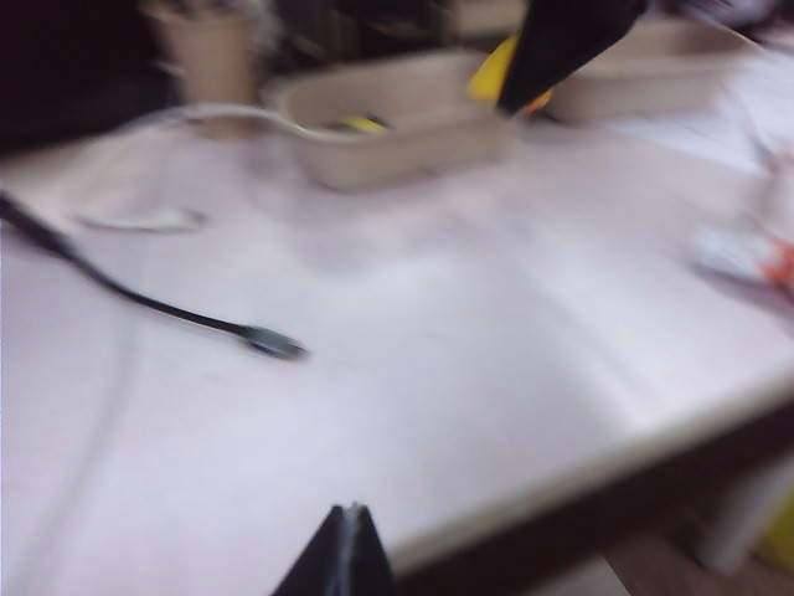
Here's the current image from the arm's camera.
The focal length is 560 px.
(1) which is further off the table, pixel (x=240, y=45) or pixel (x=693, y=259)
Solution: pixel (x=240, y=45)
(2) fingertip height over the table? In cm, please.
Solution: 11 centimetres
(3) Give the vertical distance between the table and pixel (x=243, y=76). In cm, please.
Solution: 5 centimetres
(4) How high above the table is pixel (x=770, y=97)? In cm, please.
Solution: 0 centimetres
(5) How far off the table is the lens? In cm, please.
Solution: 20 centimetres
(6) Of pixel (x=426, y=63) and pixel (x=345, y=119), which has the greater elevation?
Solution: pixel (x=426, y=63)
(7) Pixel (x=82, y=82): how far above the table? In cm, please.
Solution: 6 centimetres
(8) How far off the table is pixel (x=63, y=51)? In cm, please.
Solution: 8 centimetres
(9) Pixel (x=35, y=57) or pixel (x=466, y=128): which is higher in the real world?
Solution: pixel (x=35, y=57)
